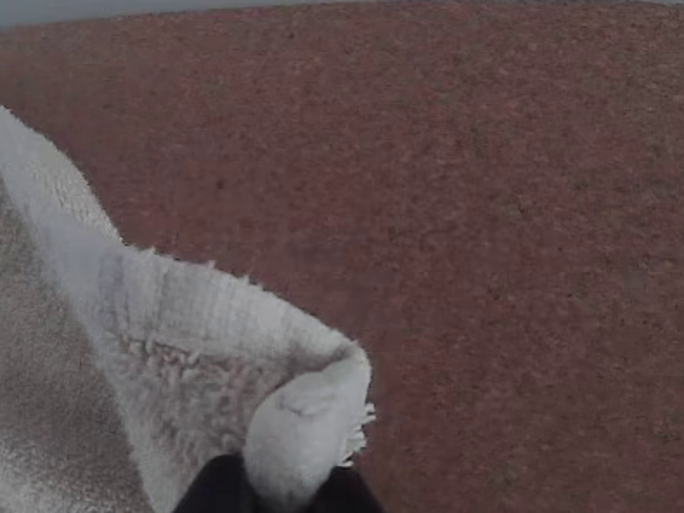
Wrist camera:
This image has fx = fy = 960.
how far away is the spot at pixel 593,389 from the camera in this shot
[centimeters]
approximately 18.4 centimeters

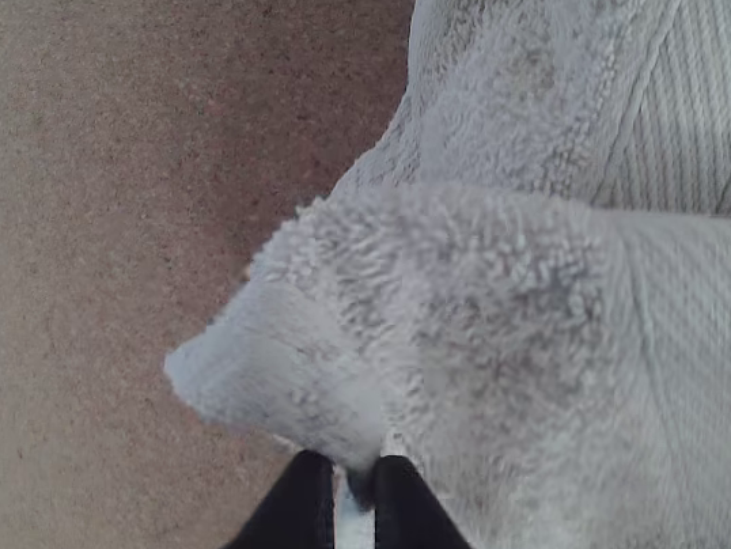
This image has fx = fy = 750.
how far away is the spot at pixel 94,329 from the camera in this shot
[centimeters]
approximately 20.2 centimeters

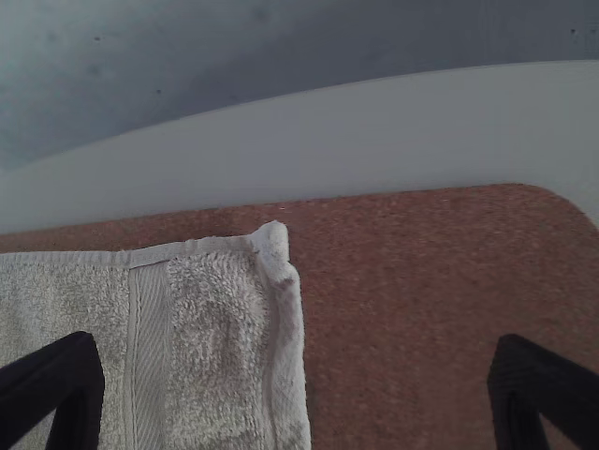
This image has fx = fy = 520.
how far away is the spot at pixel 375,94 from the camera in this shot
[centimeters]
approximately 25.5 centimeters

